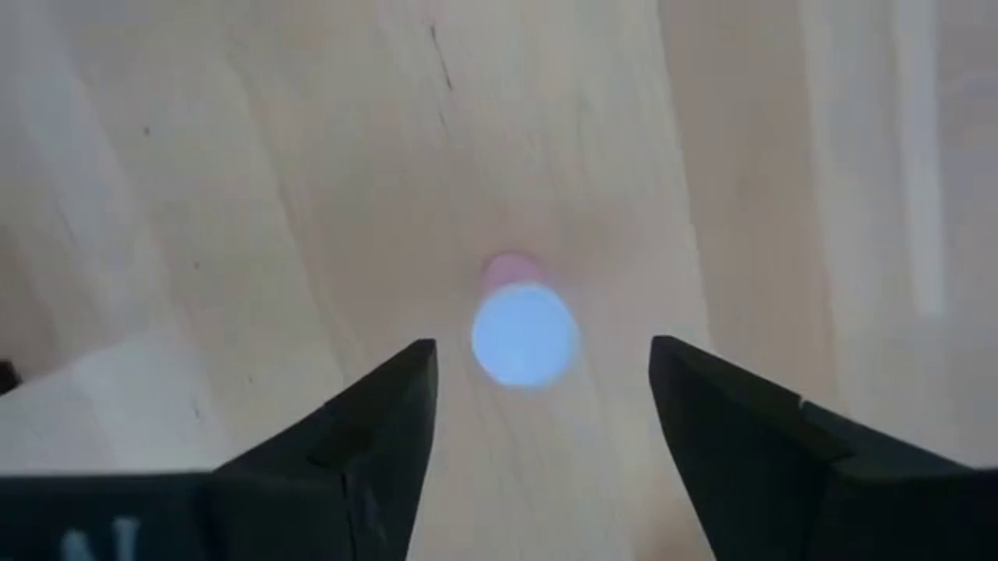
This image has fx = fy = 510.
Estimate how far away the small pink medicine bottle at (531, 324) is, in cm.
13.0
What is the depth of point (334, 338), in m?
0.190
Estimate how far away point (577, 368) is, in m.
0.196
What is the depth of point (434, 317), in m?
0.189
